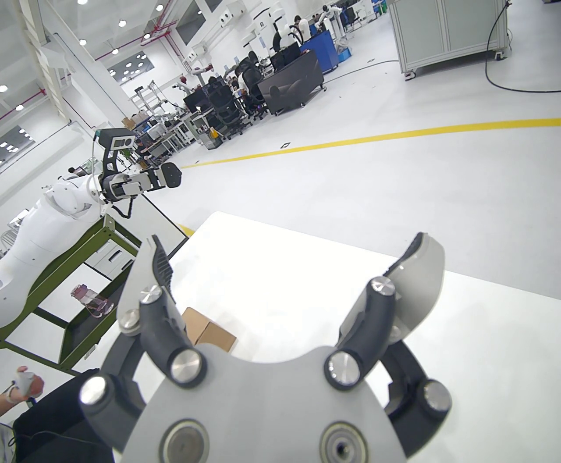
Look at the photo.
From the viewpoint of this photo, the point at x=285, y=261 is 48 centimetres away.
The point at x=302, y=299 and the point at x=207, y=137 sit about 417 centimetres from each other.
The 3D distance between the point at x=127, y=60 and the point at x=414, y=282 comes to 875 centimetres.
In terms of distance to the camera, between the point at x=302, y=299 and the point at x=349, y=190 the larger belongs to the point at x=349, y=190.
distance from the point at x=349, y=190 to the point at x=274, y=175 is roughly 94 centimetres
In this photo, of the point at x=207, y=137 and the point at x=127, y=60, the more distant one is the point at x=127, y=60.
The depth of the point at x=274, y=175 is 223 centimetres.
